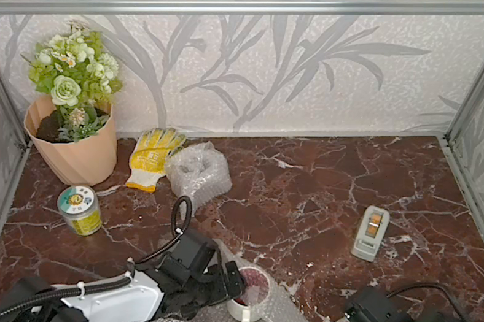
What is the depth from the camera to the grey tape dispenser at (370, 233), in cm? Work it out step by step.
Real size ≈ 12.6 cm
Edge pixels: (360, 259), (380, 207)
Apparent size = sqrt((380 - 360)^2 + (259 - 207)^2) = 56 px
Focal length ≈ 450 px
Depth = focal length * real size / apparent size = 450 * 12.6 / 56 = 101.2 cm
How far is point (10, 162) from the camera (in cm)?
123.2
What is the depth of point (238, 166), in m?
1.167
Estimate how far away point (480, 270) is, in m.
0.978
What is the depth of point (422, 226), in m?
1.048
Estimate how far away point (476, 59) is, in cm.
108.9
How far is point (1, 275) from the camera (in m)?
0.974
